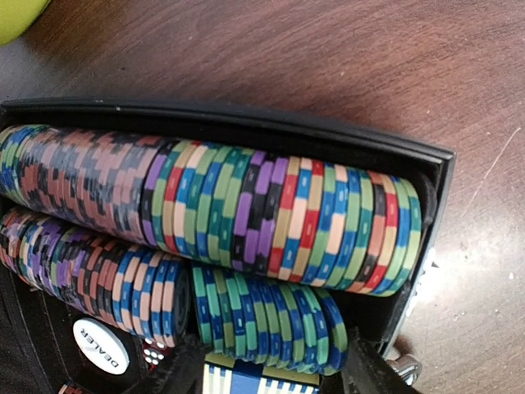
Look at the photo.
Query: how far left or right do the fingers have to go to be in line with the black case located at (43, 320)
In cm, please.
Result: Left 14.9 centimetres.
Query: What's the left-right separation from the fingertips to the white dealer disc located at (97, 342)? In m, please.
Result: Left 0.116 metres.
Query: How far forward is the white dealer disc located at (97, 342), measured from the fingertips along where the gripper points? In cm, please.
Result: 2.7 centimetres.
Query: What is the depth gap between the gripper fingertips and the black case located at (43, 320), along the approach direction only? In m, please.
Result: 0.018 metres.
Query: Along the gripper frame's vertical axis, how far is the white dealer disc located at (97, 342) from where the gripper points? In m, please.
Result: Down 0.056 metres.
